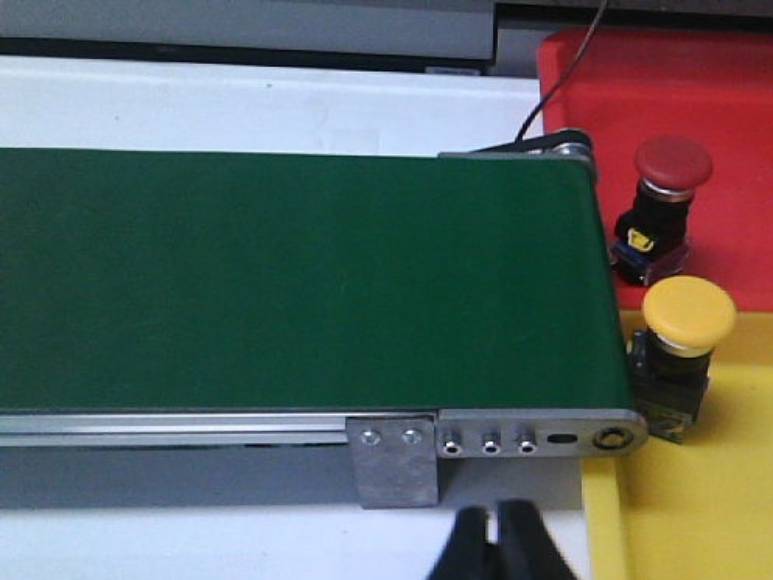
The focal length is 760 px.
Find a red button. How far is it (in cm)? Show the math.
Pixel: (672, 162)
Opposite edges: (635, 163), (711, 163)
Size in pixels = 711 − 635 = 76 px
Actual size ≈ 3.7 cm
Distance from the camera = focal length × actual size ÷ size in pixels = 760 × 3.7 ÷ 76 = 37.0 cm
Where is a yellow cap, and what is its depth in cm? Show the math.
Pixel: (689, 311)
Opposite edges: (656, 283), (721, 339)
Size in pixels = √((721 − 656)² + (339 − 283)²) = 86 px
Actual size ≈ 3.6 cm
Distance from the camera = focal length × actual size ÷ size in pixels = 760 × 3.6 ÷ 86 = 31.8 cm
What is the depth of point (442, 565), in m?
0.09
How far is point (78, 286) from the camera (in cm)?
31.2
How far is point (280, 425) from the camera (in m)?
0.28
